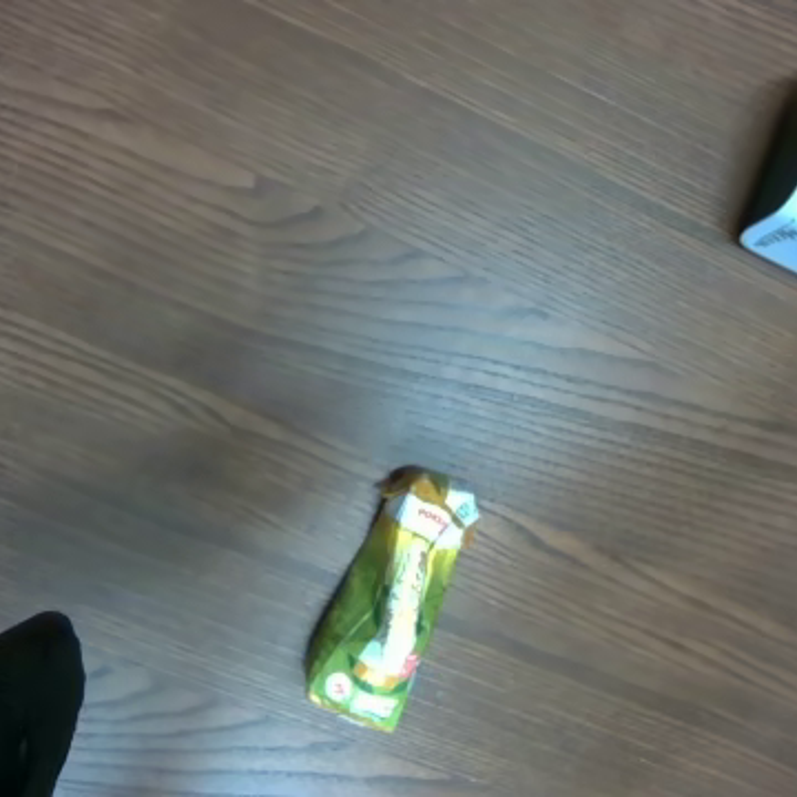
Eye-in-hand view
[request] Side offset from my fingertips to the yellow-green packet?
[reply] Probably 3.5 centimeters left.
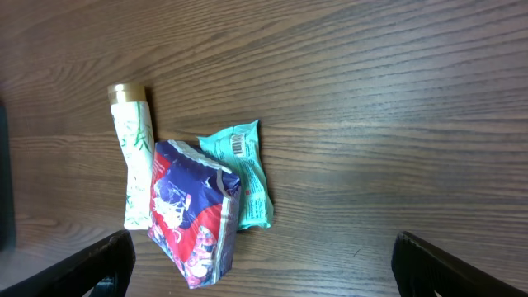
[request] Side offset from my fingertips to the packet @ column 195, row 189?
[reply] Probably 6.4 centimeters left.
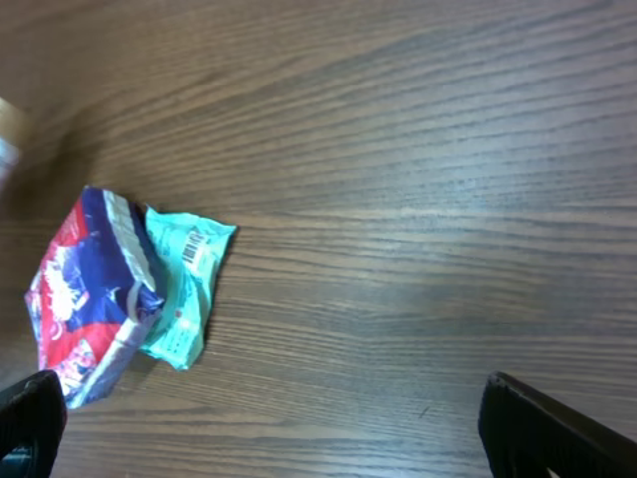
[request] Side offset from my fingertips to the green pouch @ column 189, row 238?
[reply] Probably 6.7 centimeters left.
